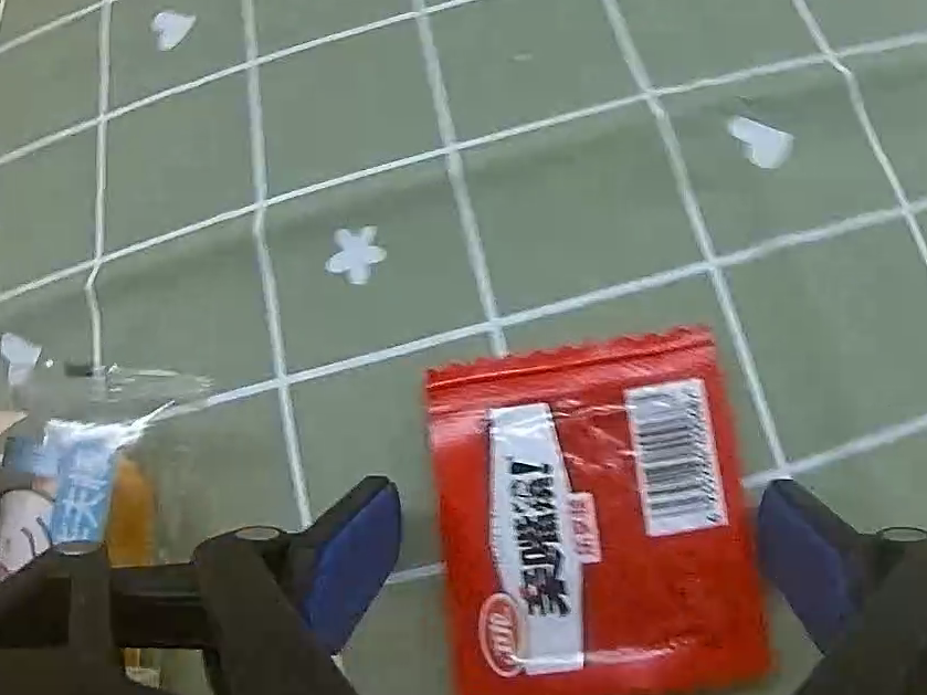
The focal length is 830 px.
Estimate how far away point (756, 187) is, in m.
0.191
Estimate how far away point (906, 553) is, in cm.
8.9
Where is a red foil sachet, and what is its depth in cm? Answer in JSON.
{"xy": [597, 537], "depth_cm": 15.5}
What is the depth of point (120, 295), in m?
0.191
